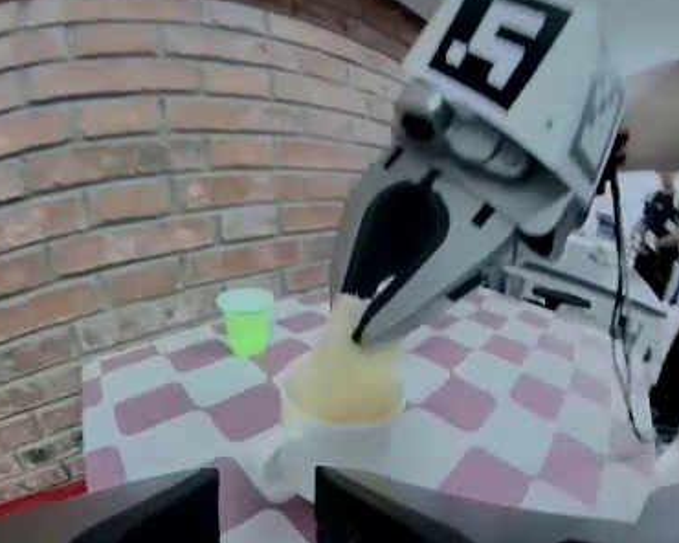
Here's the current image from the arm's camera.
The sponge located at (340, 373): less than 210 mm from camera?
yep
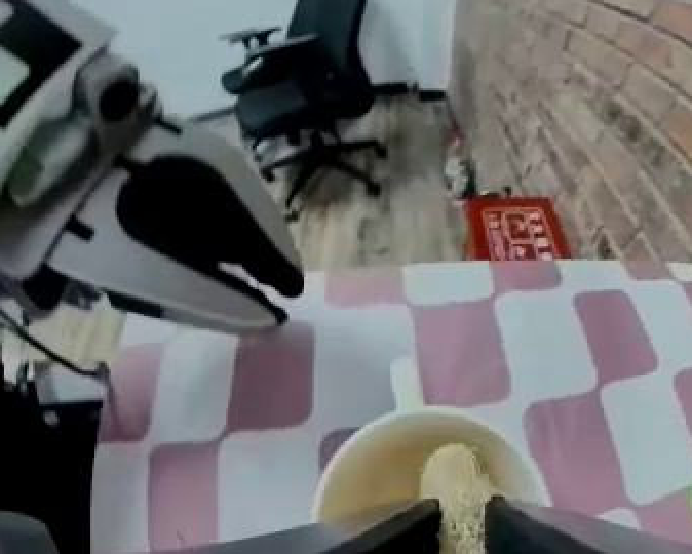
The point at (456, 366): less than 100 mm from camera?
nope
